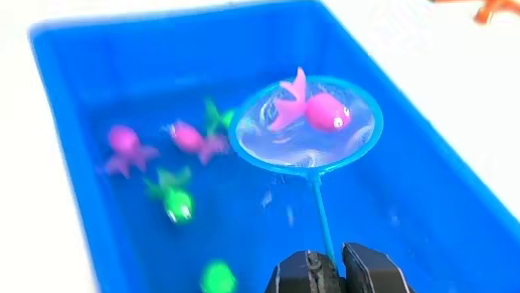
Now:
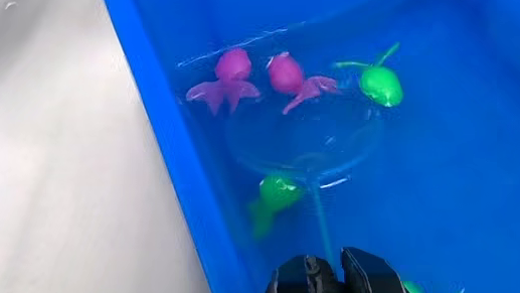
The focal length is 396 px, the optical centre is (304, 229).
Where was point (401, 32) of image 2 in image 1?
hidden
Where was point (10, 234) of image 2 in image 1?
out of view
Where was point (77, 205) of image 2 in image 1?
out of view
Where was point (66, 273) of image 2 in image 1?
out of view
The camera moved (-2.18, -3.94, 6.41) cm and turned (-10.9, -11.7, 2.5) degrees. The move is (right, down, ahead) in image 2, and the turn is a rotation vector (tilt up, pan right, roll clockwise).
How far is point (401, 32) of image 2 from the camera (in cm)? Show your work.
In image 1: hidden, so can't triangulate
Estimated depth ≈ 21.3 cm
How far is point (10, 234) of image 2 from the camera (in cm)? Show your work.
In image 1: out of view, so can't triangulate
Estimated depth ≈ 21.6 cm
